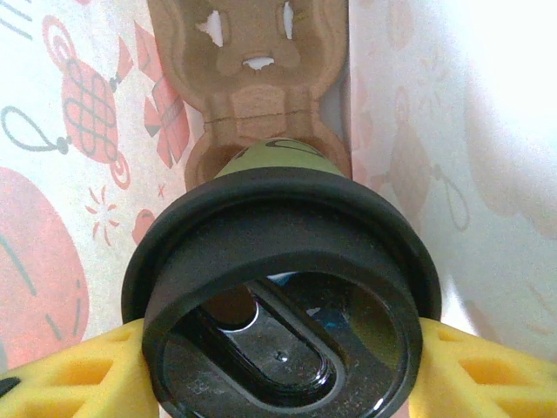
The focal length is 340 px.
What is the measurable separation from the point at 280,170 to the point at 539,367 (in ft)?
0.218

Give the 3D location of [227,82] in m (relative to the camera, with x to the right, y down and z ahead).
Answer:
(-0.029, -0.073, 0.191)

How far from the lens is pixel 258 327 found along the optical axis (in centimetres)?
8.2

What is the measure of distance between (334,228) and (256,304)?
0.082ft

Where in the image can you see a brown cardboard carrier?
[251,79]

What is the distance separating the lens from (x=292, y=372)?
87 millimetres

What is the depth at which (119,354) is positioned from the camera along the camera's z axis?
0.237ft

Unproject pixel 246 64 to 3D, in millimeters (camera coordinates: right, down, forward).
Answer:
(-19, -84, 192)

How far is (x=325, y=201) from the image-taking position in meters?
0.080

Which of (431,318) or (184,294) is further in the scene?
(431,318)

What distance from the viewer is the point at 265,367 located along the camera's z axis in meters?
0.087

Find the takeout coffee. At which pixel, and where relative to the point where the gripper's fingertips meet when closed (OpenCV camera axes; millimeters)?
(278, 296), offset (-2, -16, -17)

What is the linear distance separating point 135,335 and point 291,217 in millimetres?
47

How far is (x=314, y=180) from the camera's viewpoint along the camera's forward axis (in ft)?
0.259

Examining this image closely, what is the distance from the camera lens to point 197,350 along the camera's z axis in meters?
0.077

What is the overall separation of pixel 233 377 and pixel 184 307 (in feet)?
0.092

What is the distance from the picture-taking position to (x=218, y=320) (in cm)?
8.1

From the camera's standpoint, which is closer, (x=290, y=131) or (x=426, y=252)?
(x=426, y=252)

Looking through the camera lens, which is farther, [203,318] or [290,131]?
[290,131]
